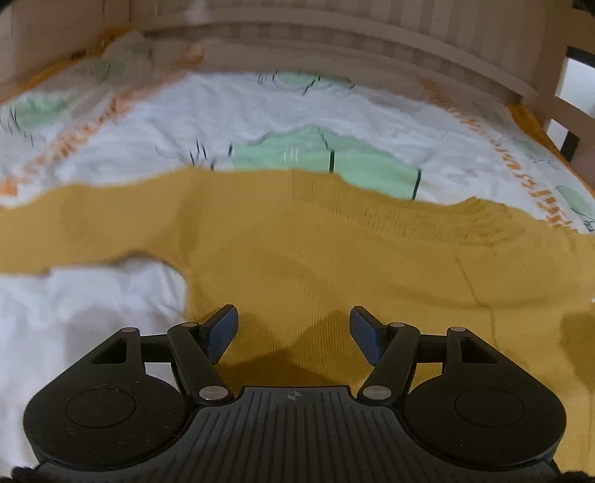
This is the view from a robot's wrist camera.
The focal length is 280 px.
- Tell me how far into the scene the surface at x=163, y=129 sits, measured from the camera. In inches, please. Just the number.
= 13.9
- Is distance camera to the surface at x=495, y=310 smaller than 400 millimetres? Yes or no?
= Yes
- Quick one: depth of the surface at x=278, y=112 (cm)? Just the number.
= 43.7
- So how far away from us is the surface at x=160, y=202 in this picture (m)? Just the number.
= 0.206
